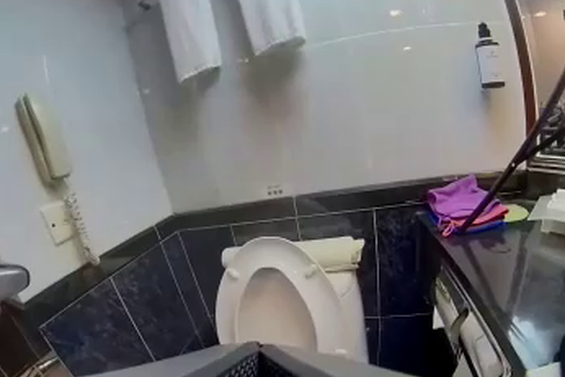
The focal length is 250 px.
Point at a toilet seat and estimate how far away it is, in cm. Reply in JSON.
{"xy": [250, 291], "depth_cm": 64.3}
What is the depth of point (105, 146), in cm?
63.7
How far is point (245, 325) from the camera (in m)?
0.67
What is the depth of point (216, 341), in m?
1.06
